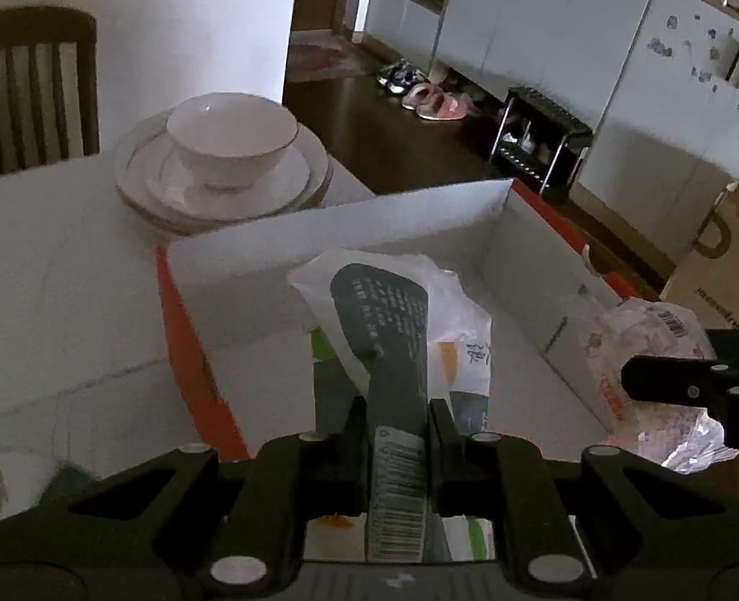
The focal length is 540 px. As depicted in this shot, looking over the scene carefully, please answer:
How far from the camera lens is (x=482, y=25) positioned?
221.0 cm

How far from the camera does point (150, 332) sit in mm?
390

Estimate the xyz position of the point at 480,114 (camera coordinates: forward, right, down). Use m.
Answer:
(2.447, 0.524, -0.887)

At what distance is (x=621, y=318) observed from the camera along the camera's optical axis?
218mm

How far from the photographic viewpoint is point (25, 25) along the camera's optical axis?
79.5 centimetres

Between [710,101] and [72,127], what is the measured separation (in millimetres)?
1875

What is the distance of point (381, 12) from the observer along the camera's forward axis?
2.76 meters

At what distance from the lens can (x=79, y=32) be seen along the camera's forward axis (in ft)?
2.75

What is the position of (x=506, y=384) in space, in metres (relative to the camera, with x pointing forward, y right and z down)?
(0.411, 0.106, 0.066)

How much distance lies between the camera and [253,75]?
1278 millimetres

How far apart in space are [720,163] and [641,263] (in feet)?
1.65

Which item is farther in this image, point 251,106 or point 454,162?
point 454,162

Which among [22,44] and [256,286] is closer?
[256,286]

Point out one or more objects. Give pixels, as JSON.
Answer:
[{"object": "red box", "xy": [202, 334]}]

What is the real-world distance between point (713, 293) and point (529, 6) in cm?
136.7

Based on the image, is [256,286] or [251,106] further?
[251,106]

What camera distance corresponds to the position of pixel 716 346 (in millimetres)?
214

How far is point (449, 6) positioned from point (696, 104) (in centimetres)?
133.1
